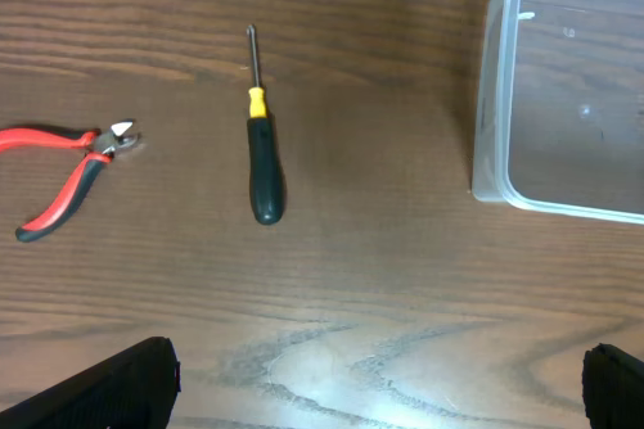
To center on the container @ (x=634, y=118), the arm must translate right.
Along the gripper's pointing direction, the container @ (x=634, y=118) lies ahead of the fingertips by 26.1 cm.
